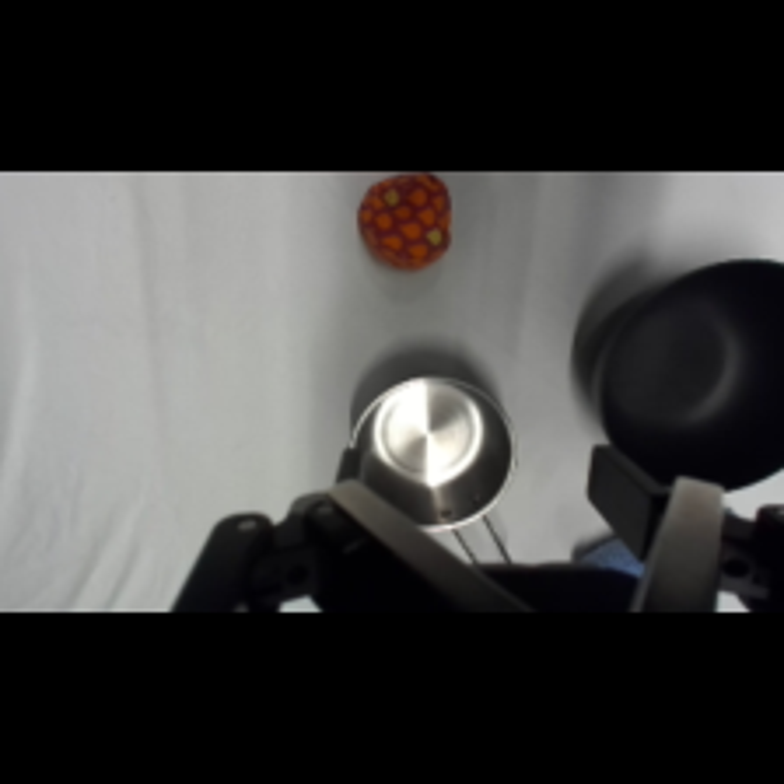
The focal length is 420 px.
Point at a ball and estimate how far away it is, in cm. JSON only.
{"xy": [404, 218], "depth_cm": 28.7}
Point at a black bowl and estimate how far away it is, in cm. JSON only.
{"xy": [691, 376], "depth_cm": 35.8}
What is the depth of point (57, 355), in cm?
36.2
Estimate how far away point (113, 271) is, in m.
0.34
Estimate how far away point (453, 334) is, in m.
0.36
